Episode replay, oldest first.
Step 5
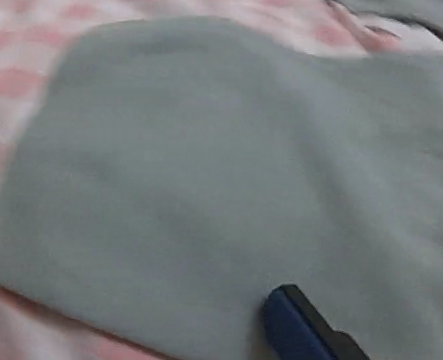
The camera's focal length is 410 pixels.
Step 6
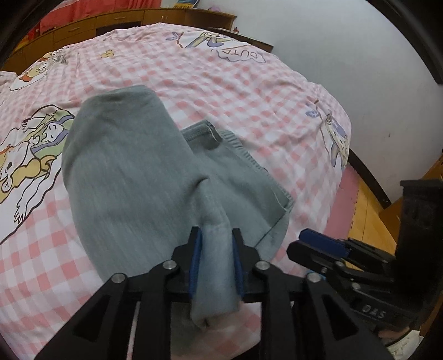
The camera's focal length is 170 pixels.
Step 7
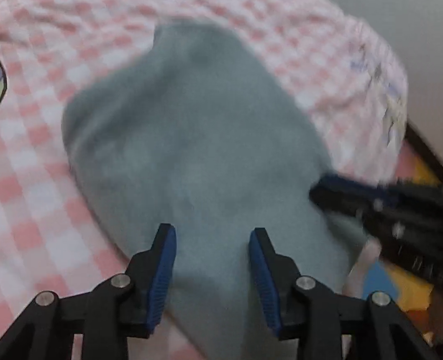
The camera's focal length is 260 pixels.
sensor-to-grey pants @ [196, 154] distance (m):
0.15
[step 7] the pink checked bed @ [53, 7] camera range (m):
0.20
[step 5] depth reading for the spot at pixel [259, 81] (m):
0.17
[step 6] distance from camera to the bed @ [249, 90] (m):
0.32
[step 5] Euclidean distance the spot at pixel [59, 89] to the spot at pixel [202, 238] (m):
0.08
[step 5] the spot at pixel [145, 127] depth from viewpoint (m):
0.14
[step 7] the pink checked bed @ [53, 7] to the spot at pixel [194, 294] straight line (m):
0.33
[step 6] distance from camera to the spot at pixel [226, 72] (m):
0.35
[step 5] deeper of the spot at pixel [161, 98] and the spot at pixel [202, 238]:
spot at pixel [161, 98]
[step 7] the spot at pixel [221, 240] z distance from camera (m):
0.13
